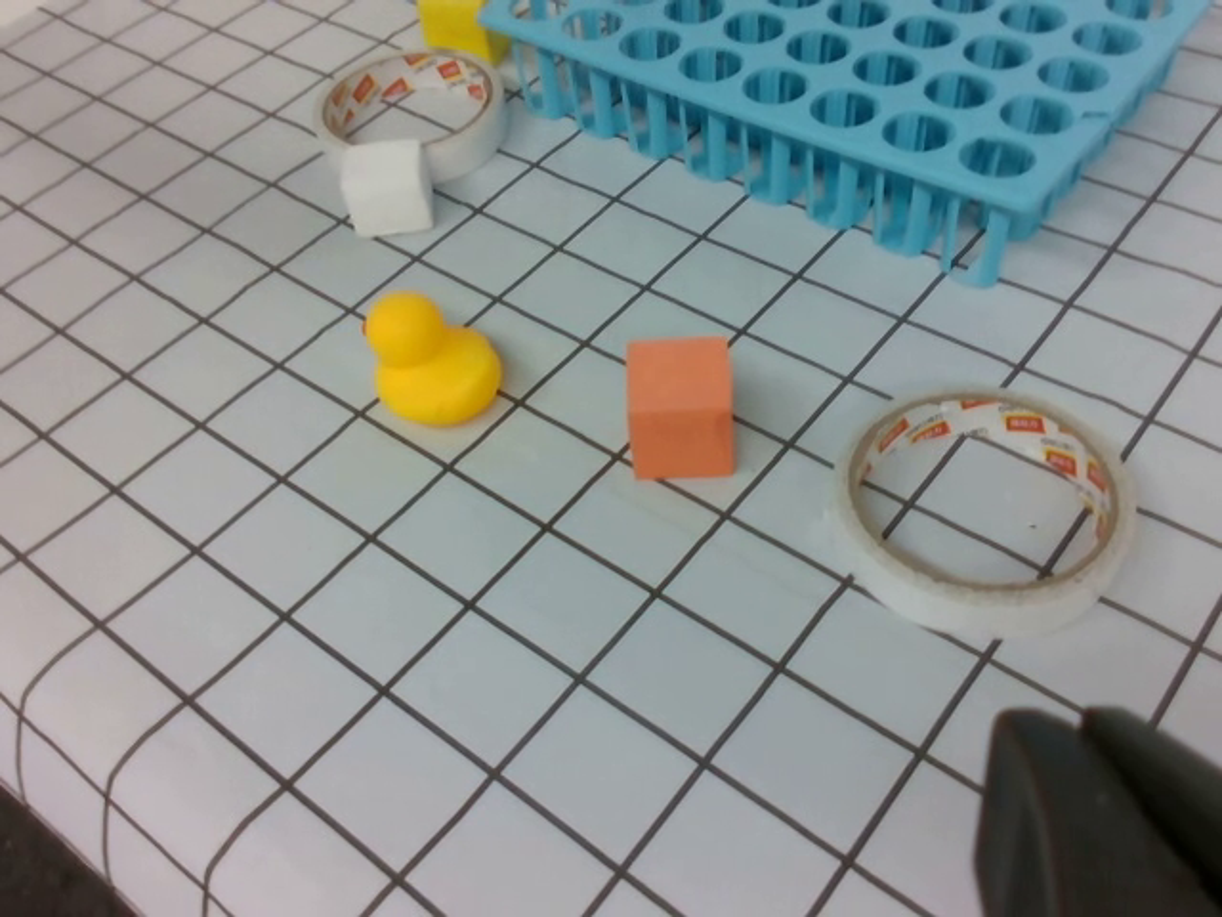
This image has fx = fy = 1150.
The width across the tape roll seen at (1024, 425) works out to 0.094 m.
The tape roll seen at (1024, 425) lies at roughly 0.401 m from the camera.
